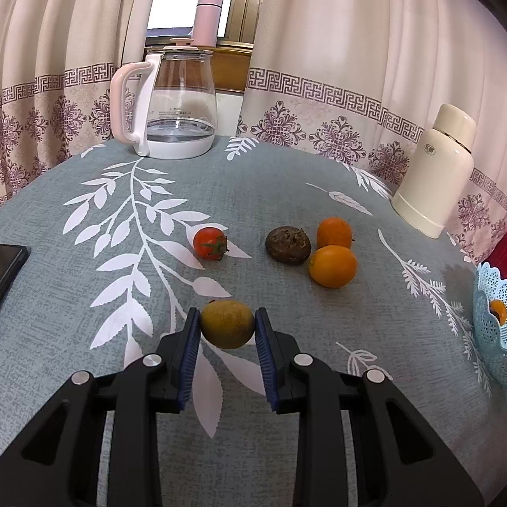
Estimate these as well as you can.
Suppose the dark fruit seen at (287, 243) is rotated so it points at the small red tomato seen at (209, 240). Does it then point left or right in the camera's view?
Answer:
left
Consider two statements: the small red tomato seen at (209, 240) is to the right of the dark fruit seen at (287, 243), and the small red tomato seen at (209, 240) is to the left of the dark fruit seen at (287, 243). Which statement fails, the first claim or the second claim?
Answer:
the first claim
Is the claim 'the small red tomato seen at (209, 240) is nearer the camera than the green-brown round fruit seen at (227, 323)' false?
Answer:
yes
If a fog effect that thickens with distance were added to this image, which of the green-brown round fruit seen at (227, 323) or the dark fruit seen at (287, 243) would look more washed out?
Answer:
the dark fruit
